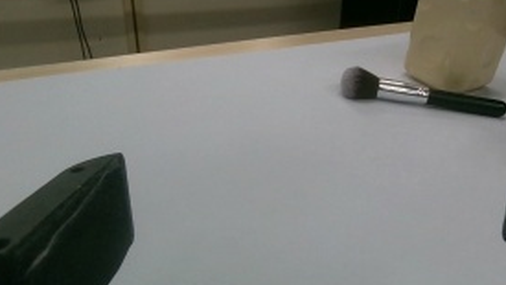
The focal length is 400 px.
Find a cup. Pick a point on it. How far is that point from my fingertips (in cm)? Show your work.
Where the fingertips would meet: at (312, 168), depth ≈ 11.4 cm
Cup: at (468, 6), depth ≈ 38.2 cm
Forward = object depth - fingertip depth = 38.2 - 11.4 = 26.8 cm
Right of the fingertips ≈ 17.3 cm
Down from the fingertips ≈ -13.8 cm
Total distance = sqrt(forward^2 + right^2 + down^2) = sqrt(26.8^2 + 17.3^2 + (-13.8)^2) = 34.8 cm
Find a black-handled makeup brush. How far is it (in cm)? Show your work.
Location: (363, 87)
Edge pixels: (341, 81), (503, 101)
Span in the image = sqrt((503 - 341)^2 + (101 - 81)^2) = 163 px
Physical span ≈ 16.2 cm
Distance from the camera = focal length * physical span / span in the image = 400 * 16.2 / 163 = 39.8 cm
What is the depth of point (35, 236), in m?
0.061
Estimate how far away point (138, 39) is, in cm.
152.0
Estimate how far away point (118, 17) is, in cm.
143.4
